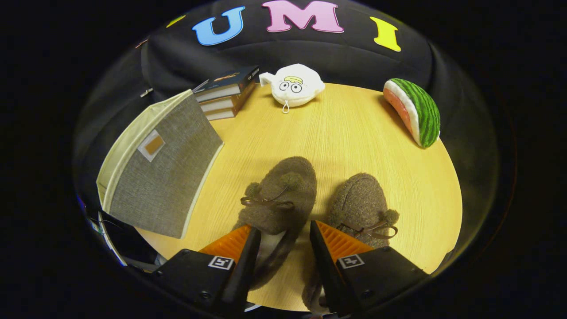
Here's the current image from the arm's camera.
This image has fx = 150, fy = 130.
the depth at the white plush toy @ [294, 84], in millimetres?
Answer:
332
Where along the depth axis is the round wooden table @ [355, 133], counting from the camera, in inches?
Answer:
12.1
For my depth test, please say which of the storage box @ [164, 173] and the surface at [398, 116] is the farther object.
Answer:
surface at [398, 116]
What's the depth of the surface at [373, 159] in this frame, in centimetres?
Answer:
25.6
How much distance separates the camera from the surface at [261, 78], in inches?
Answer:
14.4
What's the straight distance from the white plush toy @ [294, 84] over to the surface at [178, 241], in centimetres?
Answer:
50.4
